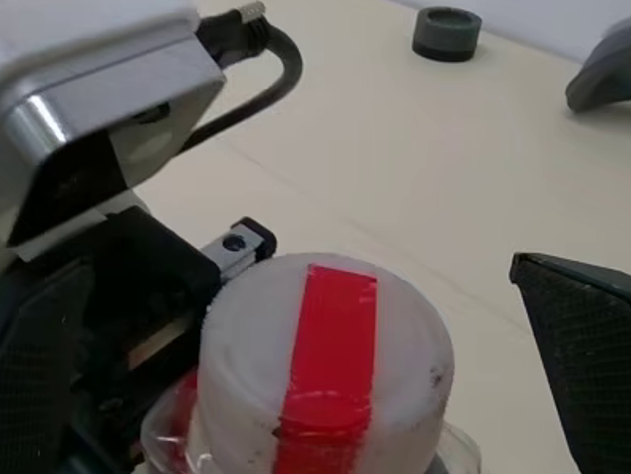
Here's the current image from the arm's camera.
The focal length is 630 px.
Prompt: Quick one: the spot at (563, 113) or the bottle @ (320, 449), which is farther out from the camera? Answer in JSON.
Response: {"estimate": "spot at (563, 113)"}

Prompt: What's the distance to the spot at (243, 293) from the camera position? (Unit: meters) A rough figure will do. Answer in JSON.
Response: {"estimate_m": 0.11}

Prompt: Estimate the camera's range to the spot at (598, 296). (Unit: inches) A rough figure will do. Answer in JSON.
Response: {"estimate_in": 3}

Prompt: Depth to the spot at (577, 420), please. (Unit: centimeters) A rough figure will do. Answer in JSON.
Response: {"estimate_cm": 9}

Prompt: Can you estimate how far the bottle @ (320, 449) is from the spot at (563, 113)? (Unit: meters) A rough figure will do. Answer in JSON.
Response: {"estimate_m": 0.52}

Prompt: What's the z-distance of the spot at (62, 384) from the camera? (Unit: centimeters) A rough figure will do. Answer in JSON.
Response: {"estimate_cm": 8}

